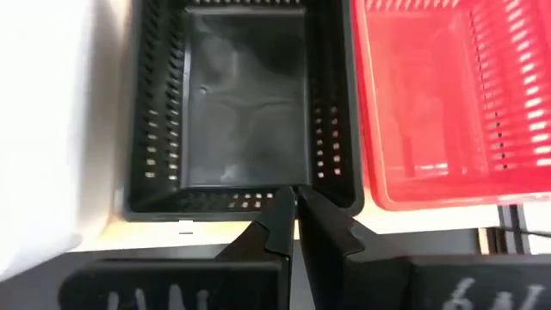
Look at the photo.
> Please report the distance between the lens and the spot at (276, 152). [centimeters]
19.8 centimeters.
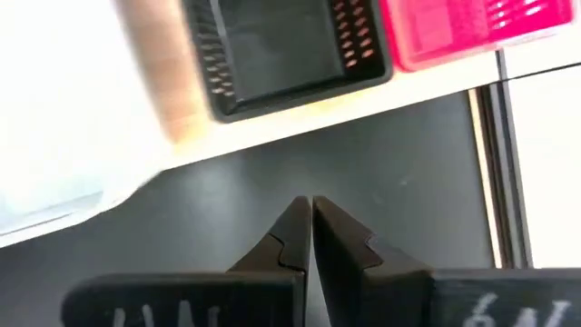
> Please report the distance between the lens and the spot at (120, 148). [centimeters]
22.7 centimeters.
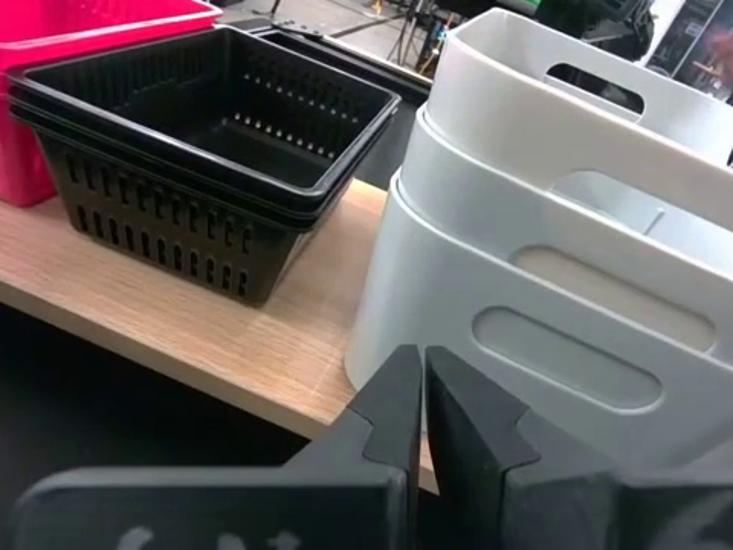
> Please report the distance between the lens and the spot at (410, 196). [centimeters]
16.6 centimeters.
